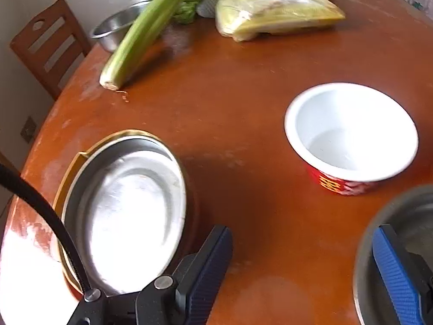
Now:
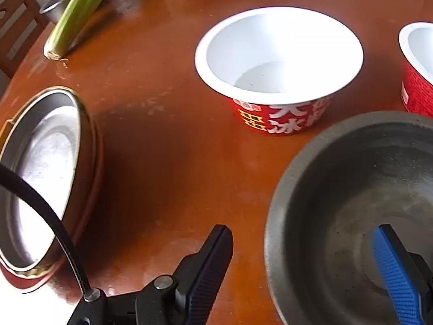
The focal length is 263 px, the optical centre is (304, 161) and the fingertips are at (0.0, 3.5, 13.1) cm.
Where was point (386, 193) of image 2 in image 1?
[426, 243]
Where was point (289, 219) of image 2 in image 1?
[370, 264]
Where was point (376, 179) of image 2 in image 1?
[420, 232]
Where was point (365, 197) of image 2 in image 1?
[412, 245]
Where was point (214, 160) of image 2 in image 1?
[295, 214]
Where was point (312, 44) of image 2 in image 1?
[373, 119]
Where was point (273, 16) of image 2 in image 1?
[342, 93]
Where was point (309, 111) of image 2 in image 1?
[375, 181]
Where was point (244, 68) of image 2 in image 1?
[315, 134]
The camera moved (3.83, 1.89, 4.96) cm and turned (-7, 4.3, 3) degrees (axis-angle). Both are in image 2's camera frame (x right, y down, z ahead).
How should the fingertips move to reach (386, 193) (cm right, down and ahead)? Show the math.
Match in image 1: (426, 243)
Lens distortion: too large to triangulate
Depth by eye ≈ 16.0 cm
Right of the camera ≈ 5.1 cm
Down from the camera ≈ 2.1 cm
From the fingertips = (right, down, depth) − fingertips = (5.1, 2.1, 16.0) − (0.0, 3.5, 13.1) = (5.1, -1.4, 2.9) cm
Would closing now pinch that exact spot? no
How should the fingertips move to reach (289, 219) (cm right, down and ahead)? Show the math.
Match in image 1: (370, 264)
Lens distortion: too large to triangulate
Depth by eye ≈ 11.2 cm
Right of the camera = (x − centre x) × depth / focal length = (289 − 304) × 11.2 / 263 = -0.6 cm
Down from the camera = (y − centre y) × depth / focal length = (219 − 161) × 11.2 / 263 = 2.5 cm
From the fingertips = (right, down, depth) − fingertips = (-0.6, 2.5, 11.2) − (0.0, 3.5, 13.1) = (-0.6, -1.0, -1.9) cm
Would closing now pinch that exact spot? maybe
